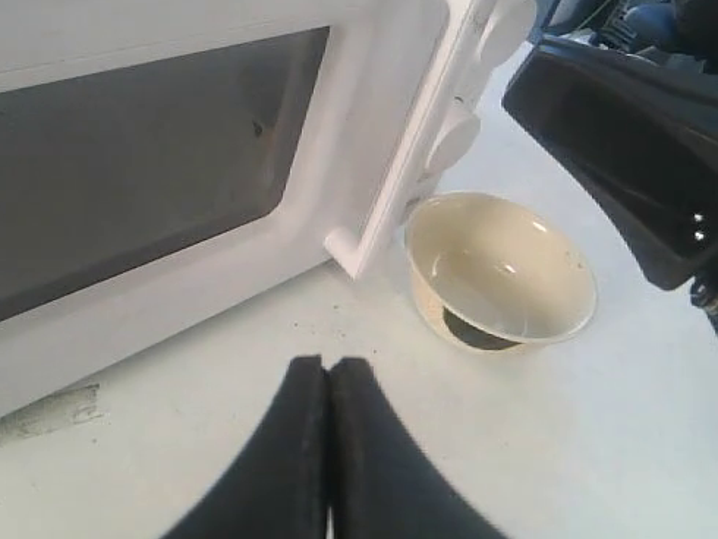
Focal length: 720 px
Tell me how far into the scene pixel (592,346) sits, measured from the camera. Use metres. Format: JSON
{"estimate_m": 0.505}
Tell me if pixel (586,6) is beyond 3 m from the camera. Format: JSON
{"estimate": false}
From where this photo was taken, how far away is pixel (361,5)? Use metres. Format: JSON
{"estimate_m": 0.302}
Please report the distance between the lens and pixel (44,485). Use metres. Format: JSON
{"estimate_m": 0.347}
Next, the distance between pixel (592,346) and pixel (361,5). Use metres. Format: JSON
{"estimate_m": 0.305}
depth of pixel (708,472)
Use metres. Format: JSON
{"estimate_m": 0.454}
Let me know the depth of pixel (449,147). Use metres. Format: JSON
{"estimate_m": 0.419}
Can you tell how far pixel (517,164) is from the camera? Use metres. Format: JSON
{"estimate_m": 0.641}
